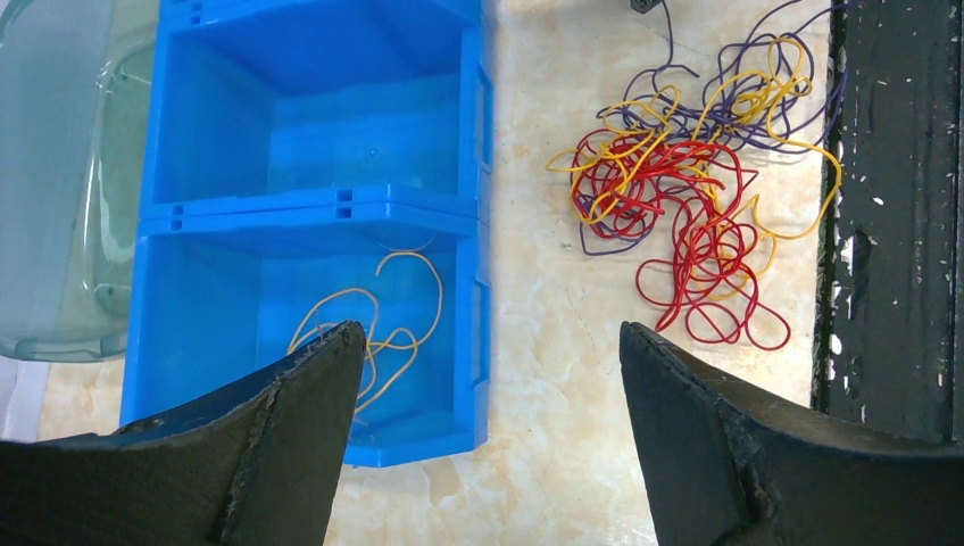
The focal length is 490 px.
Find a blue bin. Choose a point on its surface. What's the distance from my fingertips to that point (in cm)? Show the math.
Where the fingertips would meet: pixel (490, 337), depth ≈ 14.9 cm
Blue bin: pixel (323, 97), depth ≈ 44.6 cm
Ahead = object depth − fingertip depth = 44.6 − 14.9 = 29.7 cm
Right of the fingertips ≈ -15.2 cm
Down from the fingertips ≈ -18.0 cm
Distance = √(ahead² + right² + down²) = √(29.7² + (-15.2)² + (-18.0)²) = 37.9 cm
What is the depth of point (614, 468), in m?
0.34
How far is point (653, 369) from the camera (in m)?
0.12
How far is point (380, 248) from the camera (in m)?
0.39
